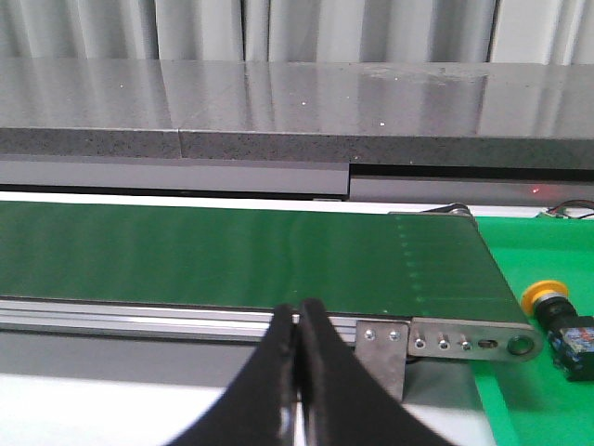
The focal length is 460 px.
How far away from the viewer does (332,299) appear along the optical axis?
1.029ft

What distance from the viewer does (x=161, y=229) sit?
407mm

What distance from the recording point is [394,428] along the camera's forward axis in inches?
2.49

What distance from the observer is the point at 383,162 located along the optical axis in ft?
1.935

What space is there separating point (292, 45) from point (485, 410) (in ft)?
3.538

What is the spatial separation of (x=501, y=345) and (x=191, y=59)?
1.136 m

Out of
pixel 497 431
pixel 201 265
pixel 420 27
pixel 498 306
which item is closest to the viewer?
pixel 497 431

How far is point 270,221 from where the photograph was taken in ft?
1.373

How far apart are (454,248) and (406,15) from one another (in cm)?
95.3

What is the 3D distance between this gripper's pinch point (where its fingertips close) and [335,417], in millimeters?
50

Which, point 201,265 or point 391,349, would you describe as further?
point 201,265

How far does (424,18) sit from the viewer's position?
112.8cm

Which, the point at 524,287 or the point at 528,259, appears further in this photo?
the point at 528,259

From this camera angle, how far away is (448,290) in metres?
0.322

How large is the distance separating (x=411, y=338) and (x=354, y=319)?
0.038 metres

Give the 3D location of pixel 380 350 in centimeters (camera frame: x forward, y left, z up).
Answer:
(30.4, -5.7, -9.2)

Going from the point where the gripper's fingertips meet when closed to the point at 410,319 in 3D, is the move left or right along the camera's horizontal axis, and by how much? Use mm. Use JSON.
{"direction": "right", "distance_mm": 72}

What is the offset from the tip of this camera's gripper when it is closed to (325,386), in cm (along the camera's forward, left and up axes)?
(-4.0, -0.2, 0.3)

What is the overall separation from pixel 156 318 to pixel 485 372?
0.226m

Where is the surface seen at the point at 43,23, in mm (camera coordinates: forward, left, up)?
(1221, 665, 499)

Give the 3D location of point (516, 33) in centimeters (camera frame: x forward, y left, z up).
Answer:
(107.9, -52.0, 41.7)

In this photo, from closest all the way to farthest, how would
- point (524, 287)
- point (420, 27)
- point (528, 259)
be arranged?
point (524, 287) → point (528, 259) → point (420, 27)

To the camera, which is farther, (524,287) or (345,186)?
(345,186)

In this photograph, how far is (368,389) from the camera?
0.244 feet

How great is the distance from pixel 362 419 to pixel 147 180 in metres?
0.621

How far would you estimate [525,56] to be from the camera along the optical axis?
1.095m

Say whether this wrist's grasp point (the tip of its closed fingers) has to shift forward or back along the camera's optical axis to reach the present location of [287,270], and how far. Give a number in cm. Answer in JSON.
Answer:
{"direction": "forward", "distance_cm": 23.0}
